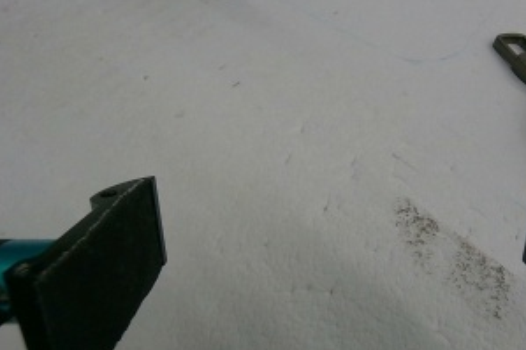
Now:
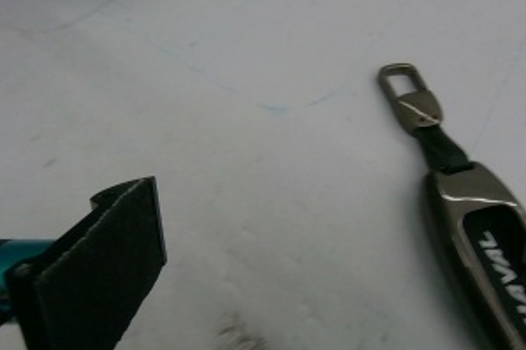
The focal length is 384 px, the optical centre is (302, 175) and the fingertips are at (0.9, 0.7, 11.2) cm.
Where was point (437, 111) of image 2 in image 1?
out of view
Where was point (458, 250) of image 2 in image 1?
out of view
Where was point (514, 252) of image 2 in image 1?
out of view
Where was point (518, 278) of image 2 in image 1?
out of view
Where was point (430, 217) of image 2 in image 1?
out of view
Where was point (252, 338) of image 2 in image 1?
[425, 218]
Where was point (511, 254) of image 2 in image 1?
out of view
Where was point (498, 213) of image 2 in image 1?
out of view
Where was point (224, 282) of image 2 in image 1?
[393, 177]
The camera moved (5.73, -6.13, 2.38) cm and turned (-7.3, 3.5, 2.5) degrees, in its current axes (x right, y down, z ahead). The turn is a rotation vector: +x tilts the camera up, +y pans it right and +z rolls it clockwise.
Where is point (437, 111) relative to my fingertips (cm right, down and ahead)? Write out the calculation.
Match in image 1: out of view, so can't triangulate
Estimated depth: about 18.1 cm
Right of the camera = (x - centre x) * depth / focal length = (437 - 302) * 18.1 / 384 = 6.4 cm
Down from the camera = (y - centre y) * depth / focal length = (111 - 175) * 18.1 / 384 = -3.0 cm
Offset = (right, down, depth) - fingertips = (6.4, -3.0, 18.1) - (0.9, 0.7, 11.2) = (5.5, -3.7, 6.9) cm
Between the fingers? no
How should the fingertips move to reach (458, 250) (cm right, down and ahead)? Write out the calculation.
Match in image 1: out of view, so can't triangulate
Estimated depth: about 14.0 cm
Right of the camera = (x - centre x) * depth / focal length = (458 - 302) * 14.0 / 384 = 5.7 cm
Down from the camera = (y - centre y) * depth / focal length = (250 - 175) * 14.0 / 384 = 2.7 cm
Offset = (right, down, depth) - fingertips = (5.7, 2.7, 14.0) - (0.9, 0.7, 11.2) = (4.8, 2.0, 2.8) cm
Between the fingers? no
